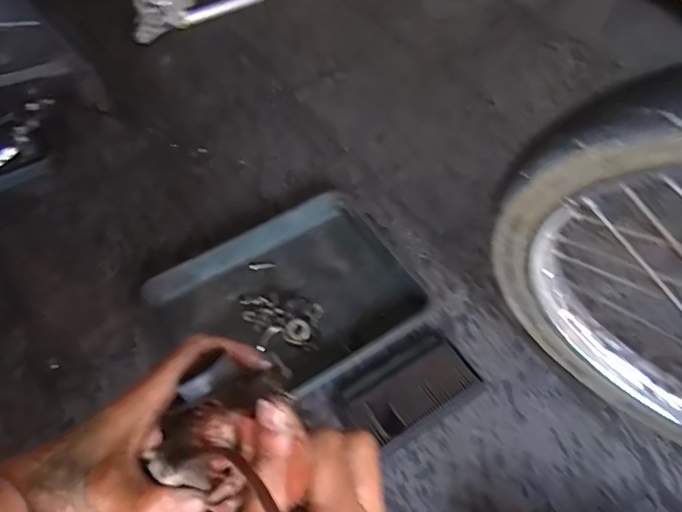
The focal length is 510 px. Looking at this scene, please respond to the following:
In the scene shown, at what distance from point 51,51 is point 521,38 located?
85.7cm

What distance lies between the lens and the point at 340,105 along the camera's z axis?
1.020 m

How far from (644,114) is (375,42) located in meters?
0.804

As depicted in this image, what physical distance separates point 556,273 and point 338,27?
2.409 feet

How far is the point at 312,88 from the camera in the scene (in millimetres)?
1039

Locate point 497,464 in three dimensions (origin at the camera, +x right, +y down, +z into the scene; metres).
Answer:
(0.190, 0.253, 0.621)

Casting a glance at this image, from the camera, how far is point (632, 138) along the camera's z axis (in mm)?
332

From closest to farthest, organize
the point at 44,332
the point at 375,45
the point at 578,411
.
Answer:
the point at 578,411, the point at 44,332, the point at 375,45

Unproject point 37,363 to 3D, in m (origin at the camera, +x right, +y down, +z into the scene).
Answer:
(-0.437, 0.155, 0.736)

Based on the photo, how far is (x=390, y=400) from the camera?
0.656m

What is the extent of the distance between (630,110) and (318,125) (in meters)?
0.673

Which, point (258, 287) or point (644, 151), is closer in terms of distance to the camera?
point (644, 151)

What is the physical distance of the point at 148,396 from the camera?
29.0 centimetres

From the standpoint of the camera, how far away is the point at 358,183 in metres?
0.889

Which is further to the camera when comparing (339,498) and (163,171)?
(163,171)

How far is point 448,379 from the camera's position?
65.7 centimetres

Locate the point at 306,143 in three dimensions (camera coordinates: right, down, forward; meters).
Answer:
(-0.063, -0.202, 0.919)

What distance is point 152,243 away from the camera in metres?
0.820

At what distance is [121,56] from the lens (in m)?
1.153

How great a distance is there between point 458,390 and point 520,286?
0.162 meters

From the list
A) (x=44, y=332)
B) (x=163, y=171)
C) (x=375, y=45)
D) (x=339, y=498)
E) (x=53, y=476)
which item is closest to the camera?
(x=339, y=498)

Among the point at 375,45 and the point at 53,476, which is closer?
the point at 53,476
